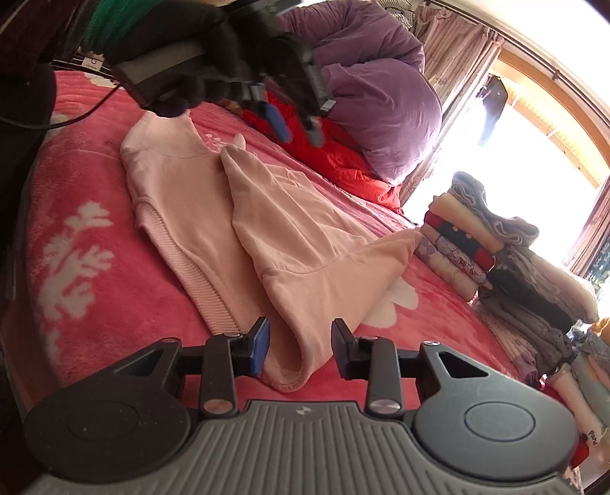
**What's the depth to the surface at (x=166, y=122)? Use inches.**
The range from the camera to the surface at (x=166, y=122) is 14.1 inches.

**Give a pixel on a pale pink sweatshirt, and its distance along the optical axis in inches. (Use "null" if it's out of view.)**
(x=198, y=213), 8.9 inches

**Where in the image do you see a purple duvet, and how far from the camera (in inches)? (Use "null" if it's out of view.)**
(x=381, y=95), 24.8 inches

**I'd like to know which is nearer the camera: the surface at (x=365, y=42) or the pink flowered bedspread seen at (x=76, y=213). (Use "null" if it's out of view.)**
Of the surface at (x=365, y=42) and the pink flowered bedspread seen at (x=76, y=213), the camera is closer to the pink flowered bedspread seen at (x=76, y=213).

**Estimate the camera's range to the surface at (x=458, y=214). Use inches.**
Along the camera's viewing axis, the surface at (x=458, y=214) is 19.8 inches out.

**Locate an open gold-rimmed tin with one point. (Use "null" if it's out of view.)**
null

